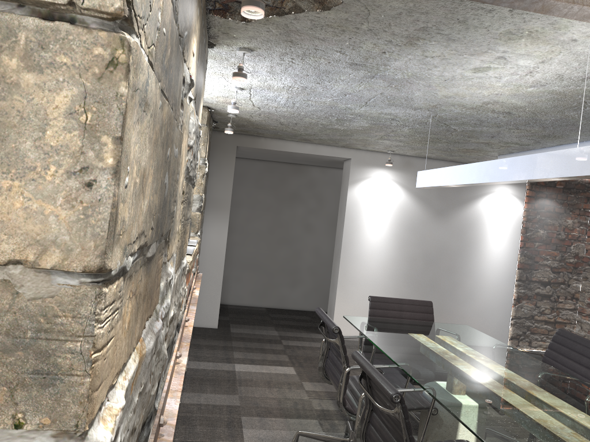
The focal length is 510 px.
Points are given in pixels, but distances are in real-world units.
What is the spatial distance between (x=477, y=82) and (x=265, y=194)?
4.57 metres

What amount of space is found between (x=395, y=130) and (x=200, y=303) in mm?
2799

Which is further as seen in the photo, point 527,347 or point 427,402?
point 527,347

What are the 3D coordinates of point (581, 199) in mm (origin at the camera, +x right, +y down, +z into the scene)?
(2899, -213, 5168)

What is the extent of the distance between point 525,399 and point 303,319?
458cm

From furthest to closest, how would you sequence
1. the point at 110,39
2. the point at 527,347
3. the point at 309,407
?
the point at 527,347 → the point at 309,407 → the point at 110,39

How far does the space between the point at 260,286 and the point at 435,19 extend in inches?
216

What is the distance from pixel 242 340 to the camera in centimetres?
523

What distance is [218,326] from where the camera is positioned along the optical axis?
18.8 feet

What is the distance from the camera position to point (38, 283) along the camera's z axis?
559 millimetres

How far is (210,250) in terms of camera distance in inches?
219

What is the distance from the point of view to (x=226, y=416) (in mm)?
3323

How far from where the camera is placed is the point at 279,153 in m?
5.93

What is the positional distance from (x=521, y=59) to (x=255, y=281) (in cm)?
526

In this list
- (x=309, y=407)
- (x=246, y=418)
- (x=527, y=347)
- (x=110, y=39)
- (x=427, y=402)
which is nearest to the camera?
(x=110, y=39)

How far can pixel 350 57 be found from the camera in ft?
8.13

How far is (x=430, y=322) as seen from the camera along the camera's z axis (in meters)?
3.54

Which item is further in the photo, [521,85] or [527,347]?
[527,347]

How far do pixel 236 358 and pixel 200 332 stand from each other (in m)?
0.91

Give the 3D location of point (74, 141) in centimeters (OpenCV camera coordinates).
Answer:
(-24, -8, 55)

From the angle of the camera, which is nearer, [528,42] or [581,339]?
[528,42]

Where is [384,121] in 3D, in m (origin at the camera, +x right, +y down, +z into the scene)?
(0.70, -0.78, 4.00)

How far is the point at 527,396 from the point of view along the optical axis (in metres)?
2.14
